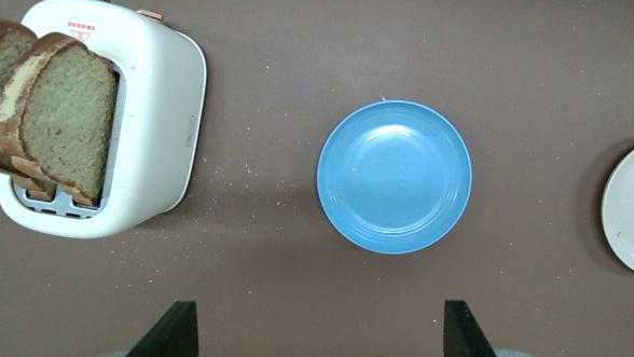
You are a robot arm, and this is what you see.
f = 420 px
Q: In the camera's view, shifting the gripper which way, left or right, would narrow the sideways gap to the white toaster located at (159, 63)?
a: left
b: right
A: a
Q: Sweeping left in the camera image, does the gripper travel away from or toward the white toaster located at (159, 63)?
a: away from
b: toward
A: b
